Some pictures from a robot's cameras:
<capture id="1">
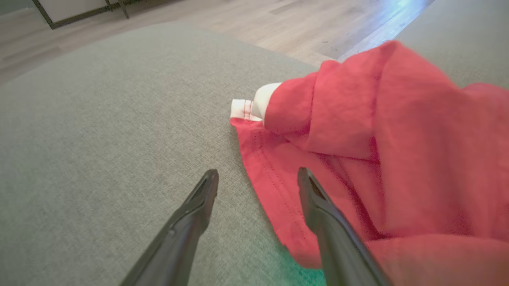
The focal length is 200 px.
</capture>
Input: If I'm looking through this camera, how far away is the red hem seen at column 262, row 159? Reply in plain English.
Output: I'd say 0.145 metres.
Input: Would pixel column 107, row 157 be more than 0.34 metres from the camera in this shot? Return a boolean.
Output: false
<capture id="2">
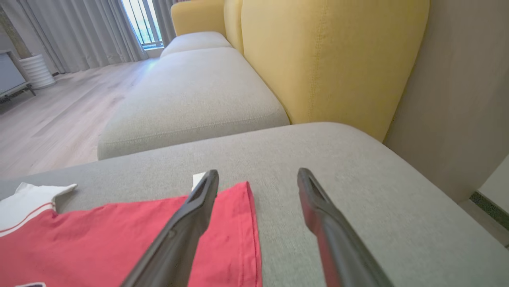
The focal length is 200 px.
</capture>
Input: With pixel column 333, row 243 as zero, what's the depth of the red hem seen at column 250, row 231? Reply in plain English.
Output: Looks like 0.154 metres.
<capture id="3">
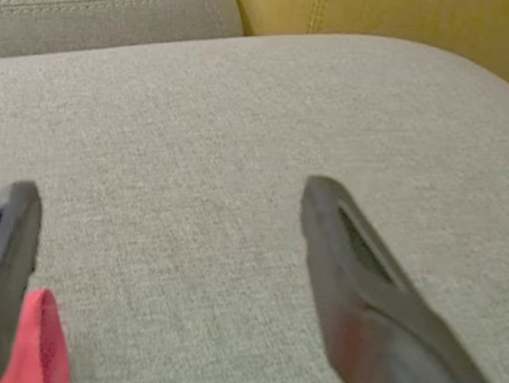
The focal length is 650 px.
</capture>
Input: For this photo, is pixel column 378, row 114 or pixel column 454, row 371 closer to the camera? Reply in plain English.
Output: Pixel column 454, row 371 is closer.
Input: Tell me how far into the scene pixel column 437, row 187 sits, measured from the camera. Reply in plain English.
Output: Estimated at 0.286 metres.
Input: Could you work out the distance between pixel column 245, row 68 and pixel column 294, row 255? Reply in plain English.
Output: I get 0.140 metres.
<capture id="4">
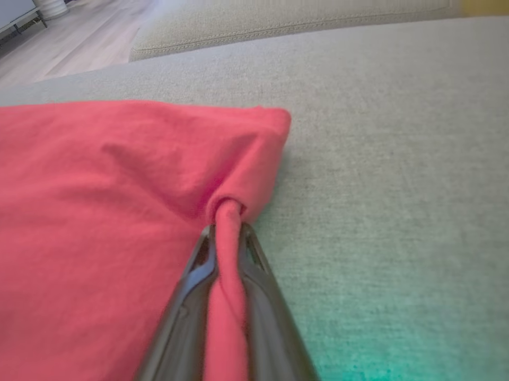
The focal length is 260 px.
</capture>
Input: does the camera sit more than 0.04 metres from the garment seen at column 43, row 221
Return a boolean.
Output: true
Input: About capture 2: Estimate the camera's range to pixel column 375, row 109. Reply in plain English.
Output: That's 0.550 metres.
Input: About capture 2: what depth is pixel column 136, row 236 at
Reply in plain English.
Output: Roughly 0.222 metres.
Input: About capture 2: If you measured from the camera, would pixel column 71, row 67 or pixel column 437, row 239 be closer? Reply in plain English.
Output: Pixel column 437, row 239 is closer.
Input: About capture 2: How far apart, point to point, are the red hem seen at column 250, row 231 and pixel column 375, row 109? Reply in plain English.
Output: ~0.527 metres
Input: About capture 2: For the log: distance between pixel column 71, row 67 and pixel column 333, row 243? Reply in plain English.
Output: I get 4.191 metres.
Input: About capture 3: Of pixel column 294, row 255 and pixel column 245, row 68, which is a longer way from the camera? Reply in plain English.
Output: Pixel column 245, row 68 is further.
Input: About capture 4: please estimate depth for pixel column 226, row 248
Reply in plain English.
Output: Pixel column 226, row 248 sits about 0.082 metres away.
